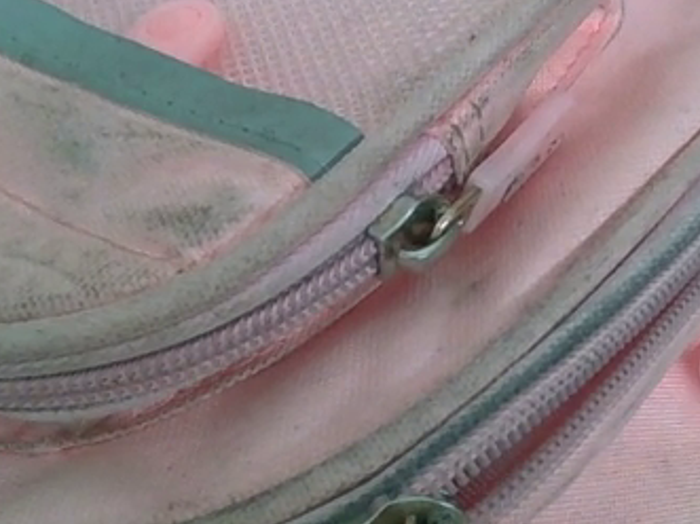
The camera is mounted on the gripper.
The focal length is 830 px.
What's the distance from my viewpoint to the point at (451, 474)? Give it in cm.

10.0

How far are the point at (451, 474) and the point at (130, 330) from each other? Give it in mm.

42

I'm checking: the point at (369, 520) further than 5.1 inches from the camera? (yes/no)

No

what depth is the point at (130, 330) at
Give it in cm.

9.9

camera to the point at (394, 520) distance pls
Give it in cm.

9.6

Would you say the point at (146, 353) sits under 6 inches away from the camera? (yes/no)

Yes

